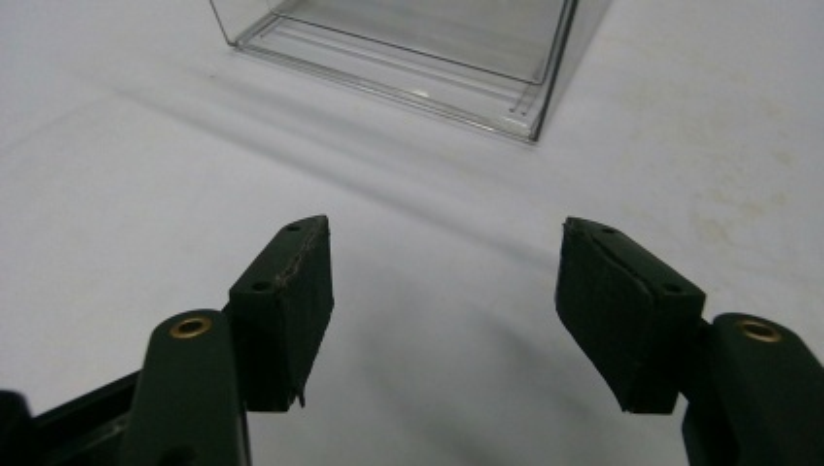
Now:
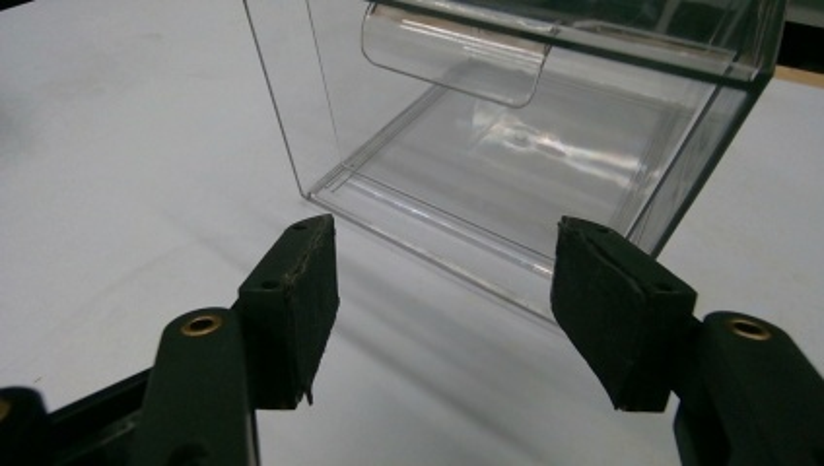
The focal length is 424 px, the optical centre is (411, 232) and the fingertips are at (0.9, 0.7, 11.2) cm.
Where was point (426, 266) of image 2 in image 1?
[363, 96]
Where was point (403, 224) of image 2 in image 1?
[341, 61]
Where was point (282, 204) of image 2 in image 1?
[209, 56]
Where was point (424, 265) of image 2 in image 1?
[361, 95]
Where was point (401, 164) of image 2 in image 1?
[334, 7]
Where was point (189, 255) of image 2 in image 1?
[109, 106]
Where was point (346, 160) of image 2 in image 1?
[275, 7]
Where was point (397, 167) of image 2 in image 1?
[330, 10]
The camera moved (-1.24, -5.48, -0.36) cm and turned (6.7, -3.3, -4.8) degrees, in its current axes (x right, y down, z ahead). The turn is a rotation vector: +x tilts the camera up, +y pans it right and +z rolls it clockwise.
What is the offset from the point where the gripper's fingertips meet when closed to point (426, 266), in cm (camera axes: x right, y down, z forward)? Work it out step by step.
Match in image 1: (363, 96)
Lens distortion: small
Corrected for the turn = (363, 96) rotated by (-6.7, 3.3, 4.8) degrees = (398, 147)
Disparity in y = 147 - 266 = -119 px
Pixels from centre = 147 - 232 = -85 px
Depth = (focal length × move down - pixels from centre × move ahead) / disparity = (424 × (-5.48) - (-85) × (-0.36)) / (-119) = (-2323.52 - 30.6) / (-119) = -2354.12 / (-119) = 19.8 cm
Right of the camera = (x - centre x) × depth / focal length = (426 - 411) × 19.8 / 424 = 0.7 cm
Down from the camera = (y - centre y) × depth / focal length = (266 - 232) × 19.8 / 424 = 1.6 cm
From the fingertips = (right, down, depth) - fingertips = (0.7, 1.6, 19.8) - (0.9, 0.7, 11.2) = (-0.2, 0.9, 8.6) cm
If I closed now, would that point be between the fingertips? no
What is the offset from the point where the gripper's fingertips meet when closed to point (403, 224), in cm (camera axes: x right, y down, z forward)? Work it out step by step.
Match in image 1: (341, 61)
Lens distortion: small
Corrected for the turn = (341, 61) rotated by (-6.7, 3.3, 4.8) degrees = (380, 113)
Disparity in y = 113 - 224 = -111 px
Pixels from centre = 113 - 232 = -119 px
Depth = (focal length × move down - pixels from centre × move ahead) / disparity = (424 × (-5.48) - (-119) × (-0.36)) / (-111) = (-2323.52 - 42.84) / (-111) = -2366.36 / (-111) = 21.3 cm
Right of the camera = (x - centre x) × depth / focal length = (403 - 411) × 21.3 / 424 = -0.4 cm
Down from the camera = (y - centre y) × depth / focal length = (224 - 232) × 21.3 / 424 = -0.4 cm
From the fingertips = (right, down, depth) - fingertips = (-0.4, -0.4, 21.3) - (0.9, 0.7, 11.2) = (-1.3, -1.1, 10.1) cm
If I closed now, would that point be between the fingertips? no
